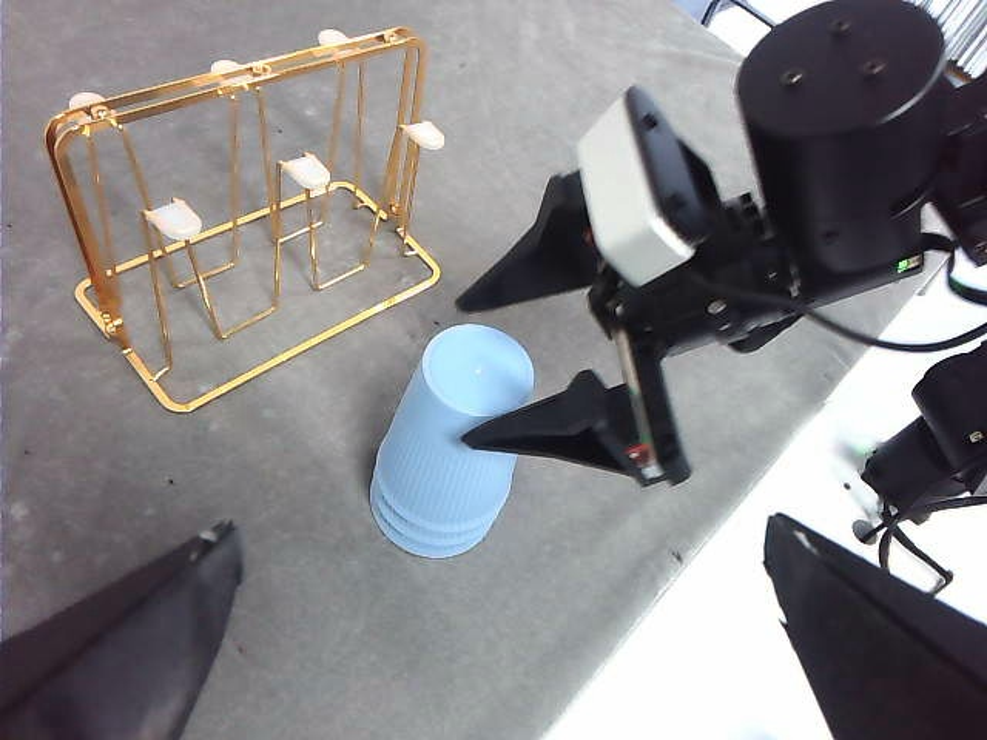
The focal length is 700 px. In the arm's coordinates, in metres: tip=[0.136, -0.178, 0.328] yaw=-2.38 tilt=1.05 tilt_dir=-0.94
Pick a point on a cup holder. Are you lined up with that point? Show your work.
Cup holder: at (173, 222)
Going straight down, the gripper lands: below the image
Offset right in the image ≈ -0.139 m
Offset up in the image ≈ 0.228 m
Image right, in the arm's axes = (cos(yaw), sin(yaw)) = (cos(-2.38), sin(-2.38)) = (-0.724, -0.690)
Image up, in the arm's axes = (-sin(yaw), cos(yaw)) = (0.690, -0.724)
Move = offset right × image right + offset up × image up = -0.139 × (-0.724, -0.690) + 0.228 × (0.690, -0.724) = (0.258, -0.069) m
Goal = tip + move = (0.136, -0.178) + (0.258, -0.069) = (0.394, -0.247) m
Length of the move = √(0.258² + (-0.069)²) = 0.267 m
Lined up (within 0.02 m)? 0.267 ≥ 0.02, so no
